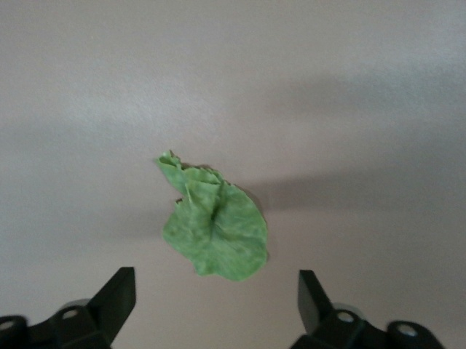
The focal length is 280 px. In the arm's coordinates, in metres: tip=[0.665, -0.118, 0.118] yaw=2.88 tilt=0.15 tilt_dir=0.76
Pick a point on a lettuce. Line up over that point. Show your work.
Lettuce: pixel (214, 226)
Going straight down, the gripper lands at: (233, 216)
Offset right in the picture ≈ -0.020 m
Offset up in the picture ≈ -0.011 m
Picture right, in the arm's axes = (cos(yaw), sin(yaw)) = (cos(2.88), sin(2.88)) = (-0.966, 0.259)
Picture up, in the arm's axes = (-sin(yaw), cos(yaw)) = (-0.259, -0.966)
Move = offset right × picture right + offset up × picture up = -0.020 × (-0.966, 0.259) + (-0.011) × (-0.259, -0.966) = (0.022, 0.005) m
Target = tip + move = (0.665, -0.118) + (0.022, 0.005) = (0.687, -0.113) m
Length of the move = √(0.022² + 0.005²) = 0.023 m
Lined up to begin with (within 0.02 m)? 0.023 ≥ 0.02, so no
